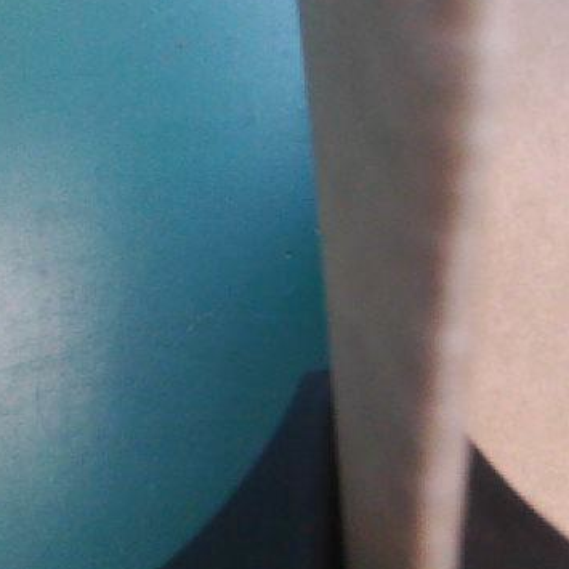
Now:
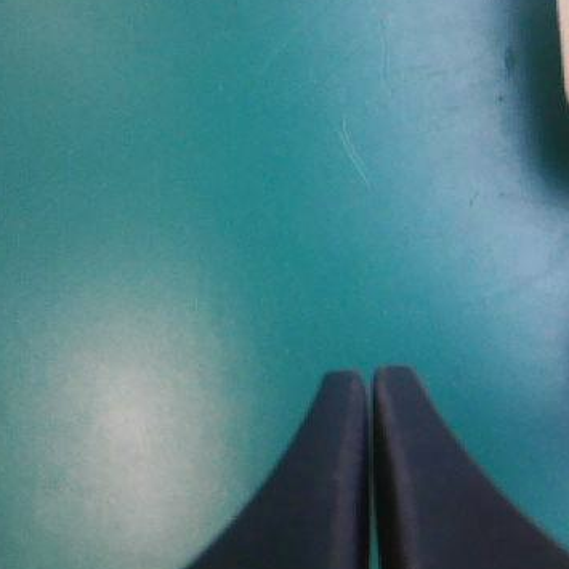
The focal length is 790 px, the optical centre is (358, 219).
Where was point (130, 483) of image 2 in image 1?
out of view
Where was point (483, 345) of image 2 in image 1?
out of view
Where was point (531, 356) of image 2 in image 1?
out of view
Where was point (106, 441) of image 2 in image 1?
out of view
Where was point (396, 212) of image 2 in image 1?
out of view
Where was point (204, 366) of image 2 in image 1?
out of view
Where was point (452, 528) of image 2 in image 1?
on the gripper
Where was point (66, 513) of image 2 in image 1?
out of view
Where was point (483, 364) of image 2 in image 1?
out of view
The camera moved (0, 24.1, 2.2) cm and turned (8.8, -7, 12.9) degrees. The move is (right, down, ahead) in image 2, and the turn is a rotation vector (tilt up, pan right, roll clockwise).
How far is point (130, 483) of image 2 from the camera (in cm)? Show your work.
Match in image 1: out of view, so can't triangulate
Depth by eye ≈ 23.6 cm
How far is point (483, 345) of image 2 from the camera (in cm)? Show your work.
Match in image 1: out of view, so can't triangulate
Depth by eye ≈ 23.4 cm
